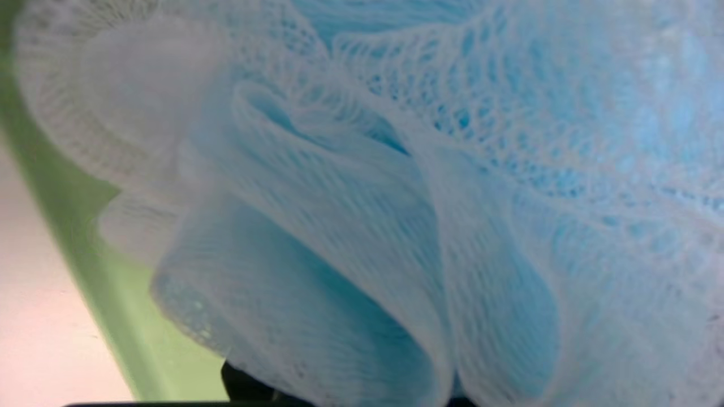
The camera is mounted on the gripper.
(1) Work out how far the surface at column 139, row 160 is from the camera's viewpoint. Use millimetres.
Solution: approximately 179 millimetres
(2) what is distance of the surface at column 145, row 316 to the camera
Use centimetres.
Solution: approximately 16.1 centimetres
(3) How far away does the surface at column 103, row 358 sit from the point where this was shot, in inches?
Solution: approximately 6.5 inches
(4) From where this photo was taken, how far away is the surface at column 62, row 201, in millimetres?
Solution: approximately 141 millimetres
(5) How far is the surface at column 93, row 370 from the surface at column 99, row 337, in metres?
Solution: approximately 0.019 metres
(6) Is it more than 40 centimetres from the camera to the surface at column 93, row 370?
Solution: no
